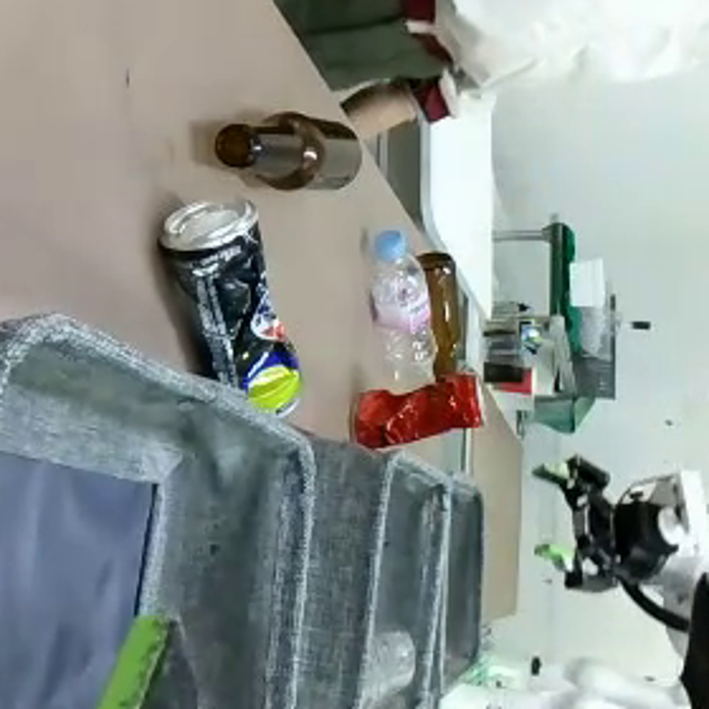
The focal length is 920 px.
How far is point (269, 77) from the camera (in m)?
0.647
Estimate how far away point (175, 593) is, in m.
0.483
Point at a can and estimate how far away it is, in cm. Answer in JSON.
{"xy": [213, 254], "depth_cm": 47.5}
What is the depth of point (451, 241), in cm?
142.1
